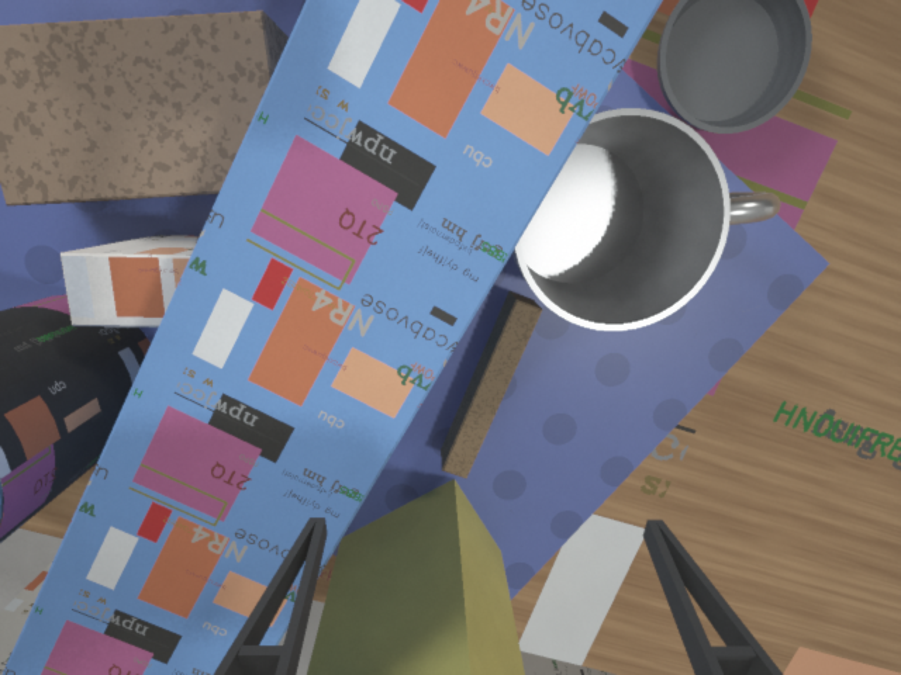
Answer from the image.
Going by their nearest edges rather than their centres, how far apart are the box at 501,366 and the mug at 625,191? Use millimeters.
around 9 millimeters

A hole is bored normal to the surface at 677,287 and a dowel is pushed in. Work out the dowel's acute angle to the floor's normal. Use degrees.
around 88 degrees

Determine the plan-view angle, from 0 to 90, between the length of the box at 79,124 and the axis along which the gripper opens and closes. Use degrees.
around 4 degrees

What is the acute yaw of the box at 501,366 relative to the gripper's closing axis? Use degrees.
around 69 degrees

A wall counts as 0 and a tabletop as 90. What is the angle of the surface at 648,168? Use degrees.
around 6 degrees

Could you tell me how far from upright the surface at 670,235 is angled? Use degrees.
around 5 degrees

